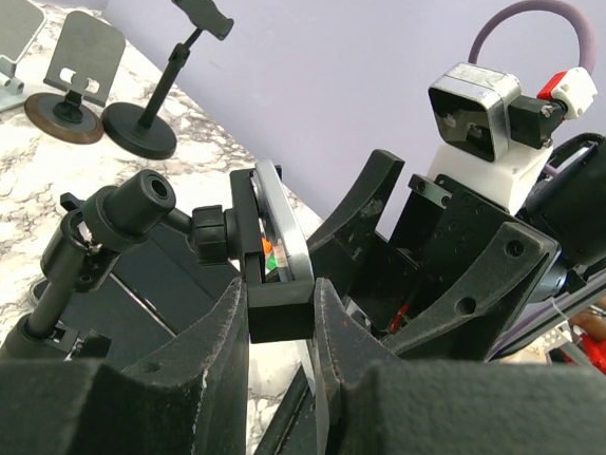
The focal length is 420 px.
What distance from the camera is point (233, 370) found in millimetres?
97

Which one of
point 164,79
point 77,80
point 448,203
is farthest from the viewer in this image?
point 164,79

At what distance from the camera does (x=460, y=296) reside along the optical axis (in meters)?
0.186

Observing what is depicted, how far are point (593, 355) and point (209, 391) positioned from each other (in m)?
1.470

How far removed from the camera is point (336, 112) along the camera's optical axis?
76.5 centimetres

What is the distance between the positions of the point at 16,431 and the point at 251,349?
468 millimetres

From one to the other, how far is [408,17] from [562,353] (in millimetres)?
1077

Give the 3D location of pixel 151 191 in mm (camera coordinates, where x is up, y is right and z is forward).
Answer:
(14, -58, 158)

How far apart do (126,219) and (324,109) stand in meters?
0.653

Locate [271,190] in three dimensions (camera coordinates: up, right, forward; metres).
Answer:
(0.014, -0.012, 0.162)

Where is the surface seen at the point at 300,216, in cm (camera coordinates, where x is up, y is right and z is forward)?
(1.9, -0.5, 76.8)

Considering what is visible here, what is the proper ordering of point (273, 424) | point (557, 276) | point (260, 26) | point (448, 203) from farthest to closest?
point (260, 26), point (273, 424), point (557, 276), point (448, 203)

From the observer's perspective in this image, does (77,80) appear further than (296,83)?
No

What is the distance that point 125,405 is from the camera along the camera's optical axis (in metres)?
0.044

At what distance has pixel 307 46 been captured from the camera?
743mm

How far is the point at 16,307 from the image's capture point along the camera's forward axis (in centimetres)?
34.7

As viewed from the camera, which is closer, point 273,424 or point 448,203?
point 448,203

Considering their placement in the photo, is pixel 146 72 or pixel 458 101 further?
pixel 146 72

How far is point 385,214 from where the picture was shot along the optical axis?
819 millimetres

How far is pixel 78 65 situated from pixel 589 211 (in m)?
0.542

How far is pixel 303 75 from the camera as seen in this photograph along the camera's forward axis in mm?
762

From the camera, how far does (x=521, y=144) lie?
21.1 centimetres

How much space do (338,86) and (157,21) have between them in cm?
38.9
